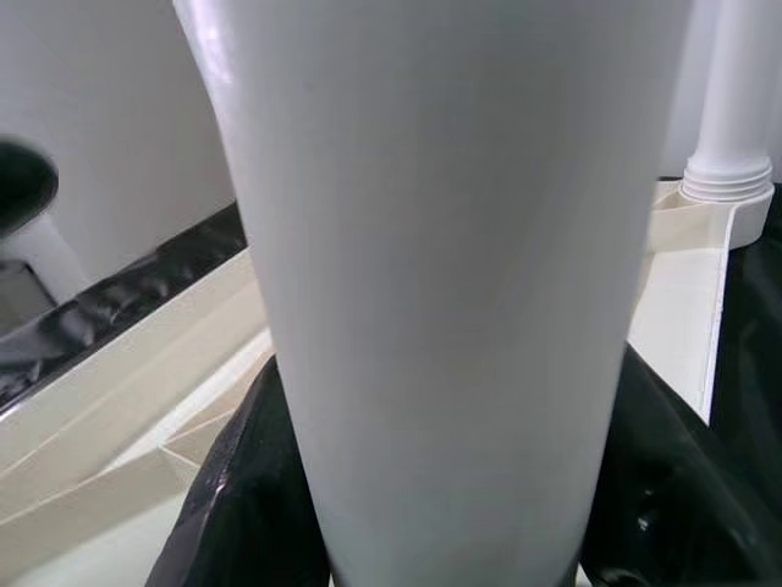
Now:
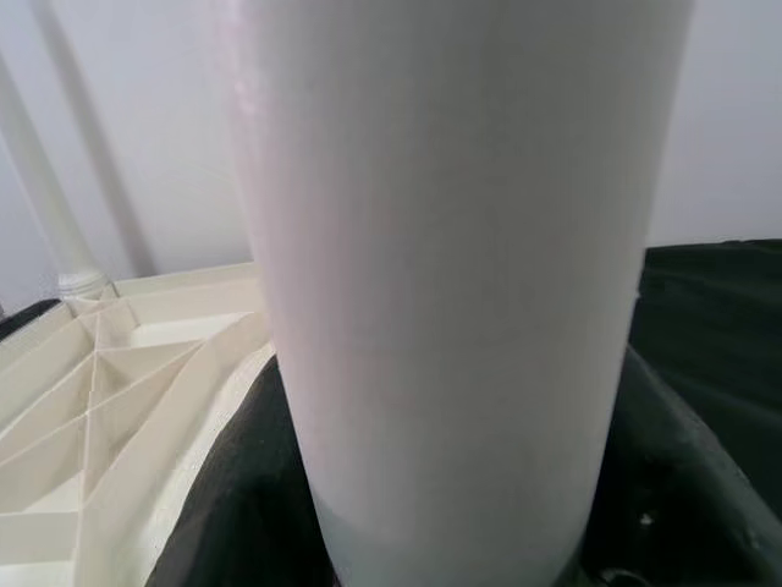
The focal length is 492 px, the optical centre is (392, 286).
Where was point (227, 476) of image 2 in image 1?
on the gripper
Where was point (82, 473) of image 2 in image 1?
hidden
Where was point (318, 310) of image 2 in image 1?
moved
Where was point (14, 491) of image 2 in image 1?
hidden
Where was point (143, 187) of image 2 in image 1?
hidden
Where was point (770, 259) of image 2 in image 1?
out of view
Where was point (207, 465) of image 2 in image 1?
on the gripper
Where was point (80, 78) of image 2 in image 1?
out of view
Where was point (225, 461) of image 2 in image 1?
on the gripper
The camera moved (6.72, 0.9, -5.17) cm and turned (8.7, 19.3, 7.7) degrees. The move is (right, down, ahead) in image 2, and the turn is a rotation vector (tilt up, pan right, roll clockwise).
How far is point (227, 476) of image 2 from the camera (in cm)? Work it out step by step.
Same point in image 1: it moves with the camera, so can't triangulate
Depth by eye ≈ 5.8 cm
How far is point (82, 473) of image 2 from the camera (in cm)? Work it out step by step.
Same point in image 1: hidden, so can't triangulate
Depth by eye ≈ 33.3 cm
